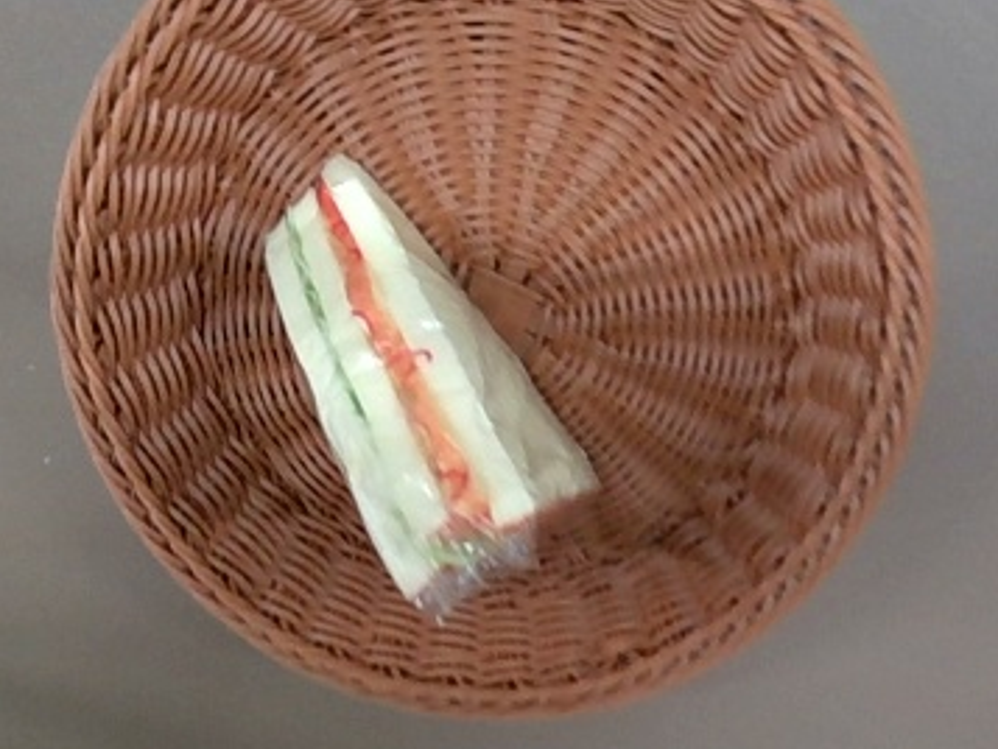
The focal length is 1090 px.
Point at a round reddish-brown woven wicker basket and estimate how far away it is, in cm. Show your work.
Position in the image: (753, 152)
Endpoints: (54, 279), (932, 279)
Span in pixels = 932 - 54 = 878 px
True span: about 28.9 cm
Distance from the camera = focal length * true span / span in pixels = 1090 * 28.9 / 878 = 35.9 cm
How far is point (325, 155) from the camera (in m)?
0.383
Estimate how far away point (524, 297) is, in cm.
39.5
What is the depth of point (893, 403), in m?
0.367
